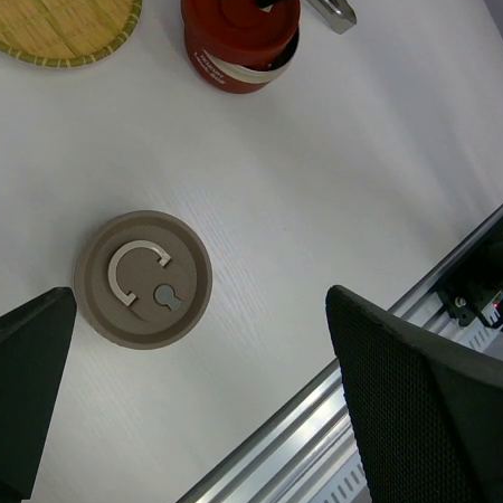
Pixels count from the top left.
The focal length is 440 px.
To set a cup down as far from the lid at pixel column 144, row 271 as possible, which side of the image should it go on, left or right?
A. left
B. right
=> B
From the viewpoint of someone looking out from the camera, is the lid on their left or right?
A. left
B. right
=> A
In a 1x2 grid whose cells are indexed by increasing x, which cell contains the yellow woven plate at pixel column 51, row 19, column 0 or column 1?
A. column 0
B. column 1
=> A
